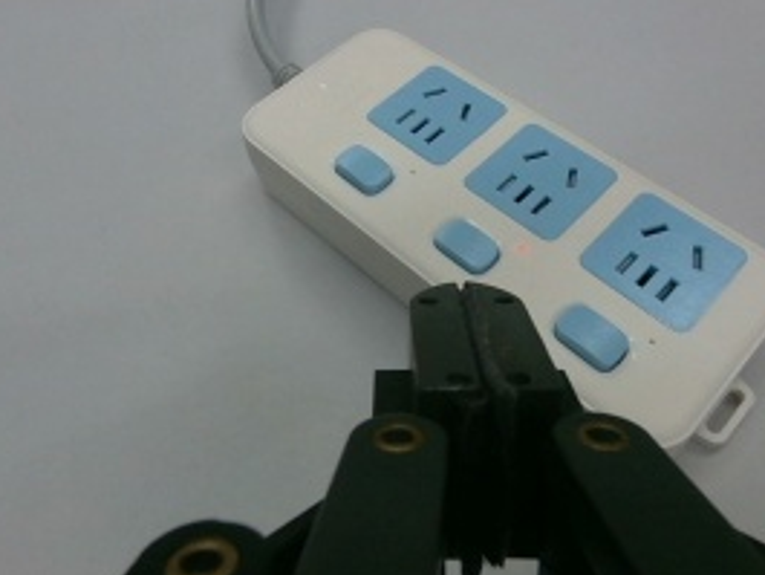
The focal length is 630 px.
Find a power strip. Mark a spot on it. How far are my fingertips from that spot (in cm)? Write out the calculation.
Where the fingertips would meet: pixel (466, 328), depth ≈ 11.2 cm
Power strip: pixel (454, 192), depth ≈ 18.6 cm
Forward = object depth - fingertip depth = 18.6 - 11.2 = 7.4 cm
Right of the fingertips ≈ 0.3 cm
Down from the fingertips ≈ -3.6 cm
Distance = √(forward² + right² + down²) = √(7.4² + 0.3² + (-3.6)²) = 8.2 cm
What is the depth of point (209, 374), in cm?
19.3
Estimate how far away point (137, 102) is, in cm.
25.7
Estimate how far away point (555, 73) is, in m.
0.253
